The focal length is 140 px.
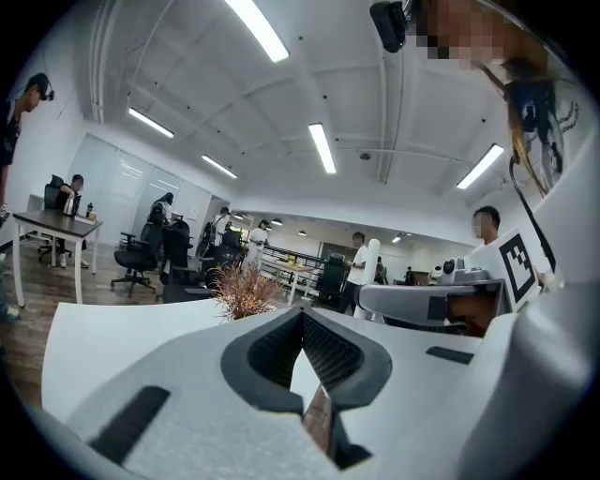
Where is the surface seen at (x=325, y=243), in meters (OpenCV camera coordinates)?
(0.888, 0.163, 4.912)

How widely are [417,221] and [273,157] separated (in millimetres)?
4432

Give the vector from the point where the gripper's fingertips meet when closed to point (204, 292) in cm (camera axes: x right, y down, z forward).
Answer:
(-76.2, 36.9, 84.5)

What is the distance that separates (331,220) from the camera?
12.432 ft

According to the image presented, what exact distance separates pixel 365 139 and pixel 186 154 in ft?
16.318

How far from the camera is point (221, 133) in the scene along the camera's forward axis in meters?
3.144

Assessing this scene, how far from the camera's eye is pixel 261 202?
4.746 metres

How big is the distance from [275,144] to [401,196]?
3.589 metres

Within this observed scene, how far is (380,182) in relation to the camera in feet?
11.088

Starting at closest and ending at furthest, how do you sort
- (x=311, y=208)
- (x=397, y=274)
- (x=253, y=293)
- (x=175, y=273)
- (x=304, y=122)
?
(x=253, y=293) < (x=175, y=273) < (x=304, y=122) < (x=311, y=208) < (x=397, y=274)

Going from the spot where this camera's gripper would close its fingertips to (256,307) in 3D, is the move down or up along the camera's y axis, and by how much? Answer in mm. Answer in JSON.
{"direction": "down", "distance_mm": 142}

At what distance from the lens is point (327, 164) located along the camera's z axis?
2.458m

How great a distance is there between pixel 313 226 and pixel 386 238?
3064mm

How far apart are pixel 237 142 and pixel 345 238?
4572 millimetres

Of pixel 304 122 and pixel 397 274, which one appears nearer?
pixel 304 122

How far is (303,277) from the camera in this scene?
4027 millimetres

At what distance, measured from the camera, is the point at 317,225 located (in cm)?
510.1

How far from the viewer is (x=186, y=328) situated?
1.181ft

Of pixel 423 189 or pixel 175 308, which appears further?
pixel 423 189

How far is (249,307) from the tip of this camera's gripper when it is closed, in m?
0.315

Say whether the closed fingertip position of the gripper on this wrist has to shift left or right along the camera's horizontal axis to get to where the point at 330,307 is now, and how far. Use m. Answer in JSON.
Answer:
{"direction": "right", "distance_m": 0.657}

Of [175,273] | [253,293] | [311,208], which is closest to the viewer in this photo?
[253,293]

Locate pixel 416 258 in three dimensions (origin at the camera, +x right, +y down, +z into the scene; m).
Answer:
(4.635, 0.786, 4.697)

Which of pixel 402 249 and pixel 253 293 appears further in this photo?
pixel 402 249

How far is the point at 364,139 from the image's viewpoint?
2.437 meters

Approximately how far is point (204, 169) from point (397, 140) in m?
5.408

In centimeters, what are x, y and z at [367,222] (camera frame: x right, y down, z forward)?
(172.0, -40.9, 339.8)
